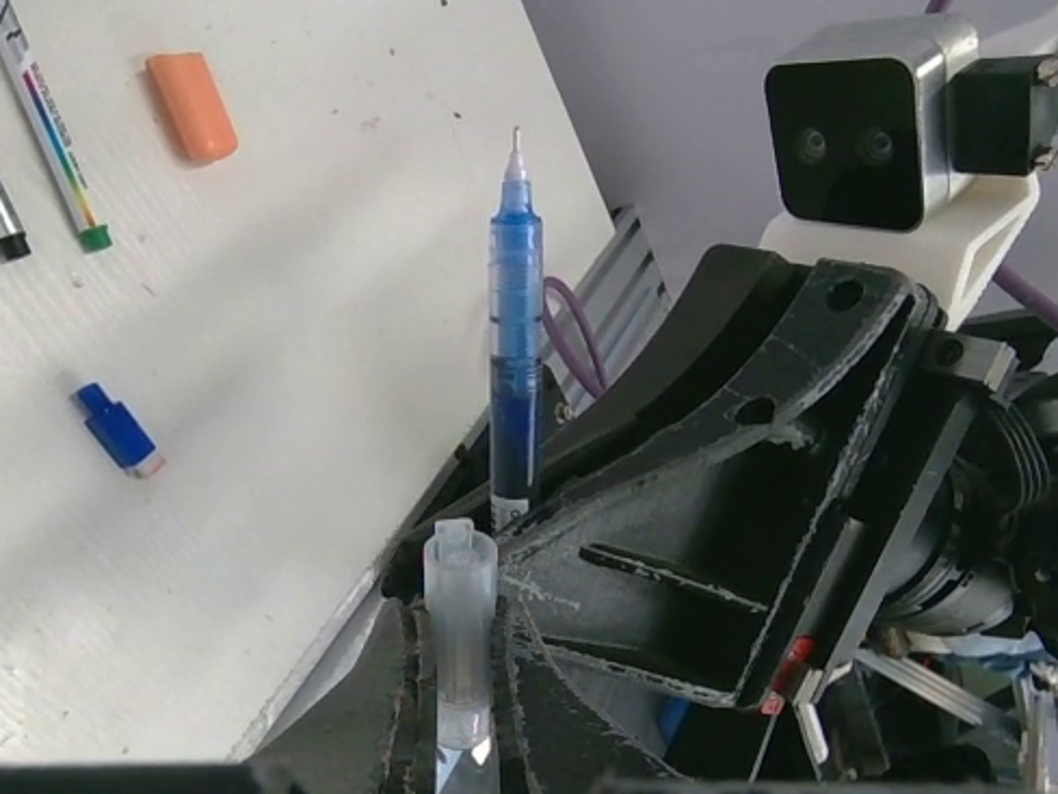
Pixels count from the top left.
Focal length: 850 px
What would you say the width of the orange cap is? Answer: around 2.3 centimeters
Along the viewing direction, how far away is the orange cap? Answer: around 34.3 centimeters
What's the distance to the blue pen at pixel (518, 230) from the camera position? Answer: around 14.5 centimeters
